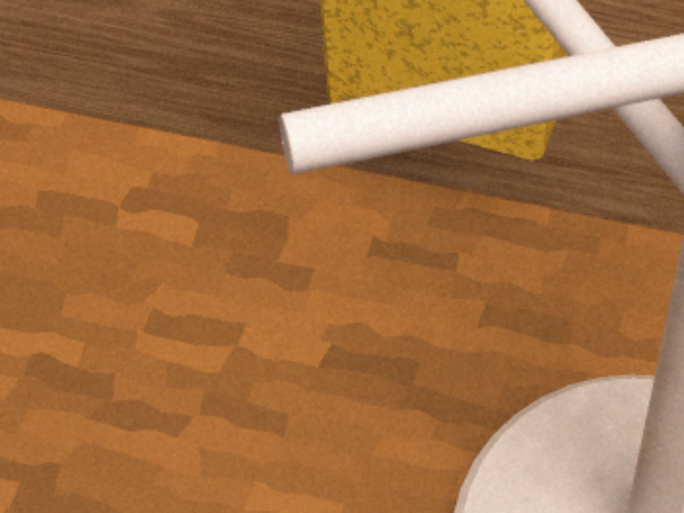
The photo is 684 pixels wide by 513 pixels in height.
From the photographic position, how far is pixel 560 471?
0.537m

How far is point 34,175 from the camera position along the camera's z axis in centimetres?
62.3

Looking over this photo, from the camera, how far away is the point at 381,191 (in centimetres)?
61.2

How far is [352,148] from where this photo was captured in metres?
0.307
